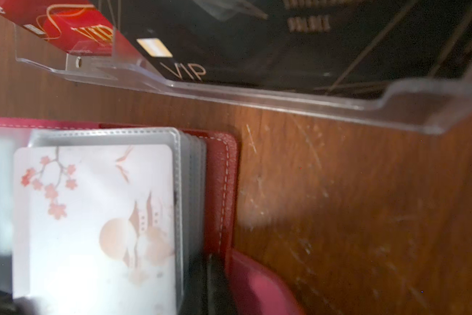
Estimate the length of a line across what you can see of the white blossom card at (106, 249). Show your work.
Actual size ≈ 6.0 cm
Opposite edges: (13, 251), (175, 248)
Apparent size = √((175 - 13)² + (251 - 248)²) = 162 px
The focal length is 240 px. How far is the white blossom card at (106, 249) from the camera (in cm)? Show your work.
Distance = focal length × actual size / apparent size = 240 × 6.0 / 162 = 8.9 cm
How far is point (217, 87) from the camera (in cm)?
8.7
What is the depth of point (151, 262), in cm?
8.4
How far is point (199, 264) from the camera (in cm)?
8.5
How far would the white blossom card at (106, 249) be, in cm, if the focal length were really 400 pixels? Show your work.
Distance = focal length × actual size / apparent size = 400 × 6.0 / 162 = 14.8 cm
